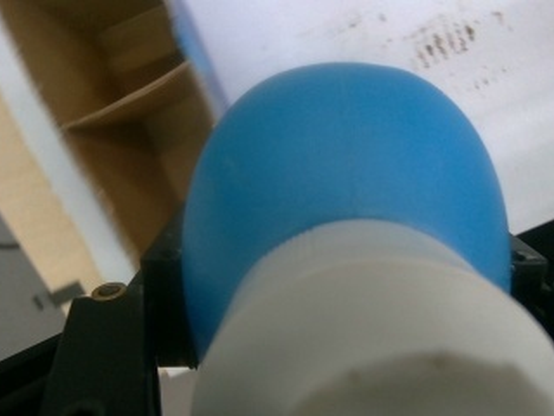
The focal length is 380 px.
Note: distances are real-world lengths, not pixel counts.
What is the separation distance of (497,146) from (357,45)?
19.4cm

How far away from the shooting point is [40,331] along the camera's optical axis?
3.965 feet

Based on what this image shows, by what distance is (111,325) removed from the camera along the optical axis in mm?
78

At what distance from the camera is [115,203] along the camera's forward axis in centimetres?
27.6

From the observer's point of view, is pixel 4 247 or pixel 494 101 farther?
pixel 4 247

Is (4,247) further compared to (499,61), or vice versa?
(4,247)

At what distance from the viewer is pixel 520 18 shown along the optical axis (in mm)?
386

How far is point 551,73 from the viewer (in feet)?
1.306

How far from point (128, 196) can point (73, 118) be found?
0.070 m

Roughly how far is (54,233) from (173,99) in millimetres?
233

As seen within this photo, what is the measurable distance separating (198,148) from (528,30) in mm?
373

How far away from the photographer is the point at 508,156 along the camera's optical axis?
1.372ft

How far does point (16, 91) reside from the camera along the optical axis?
40.6cm

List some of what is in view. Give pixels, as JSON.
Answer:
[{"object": "white cap", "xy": [378, 347]}, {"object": "bottle", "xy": [343, 198]}]

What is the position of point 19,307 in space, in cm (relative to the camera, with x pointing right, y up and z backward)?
(-80.6, -31.2, -118.8)

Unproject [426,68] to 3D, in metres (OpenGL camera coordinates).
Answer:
(0.160, 0.149, -0.396)

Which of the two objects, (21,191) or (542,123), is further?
(21,191)

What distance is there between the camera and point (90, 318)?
0.260 feet
